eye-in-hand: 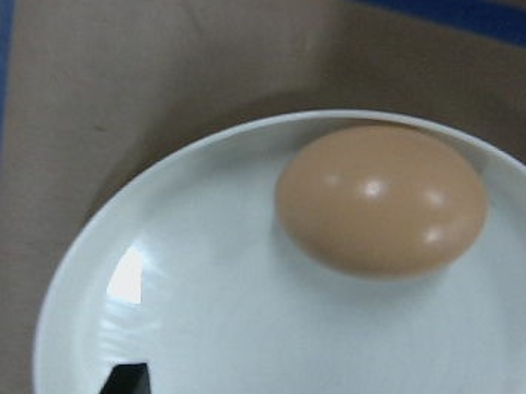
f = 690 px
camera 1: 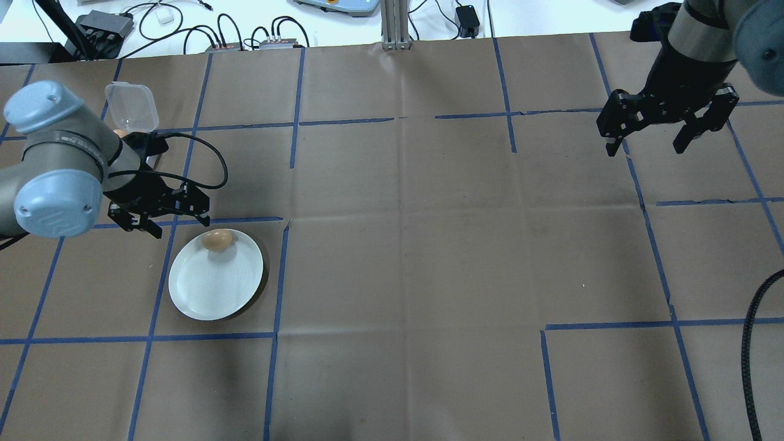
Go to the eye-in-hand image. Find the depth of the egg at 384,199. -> Around 17.5 centimetres.
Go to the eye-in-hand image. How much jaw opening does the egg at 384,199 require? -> Around 5.6 centimetres.
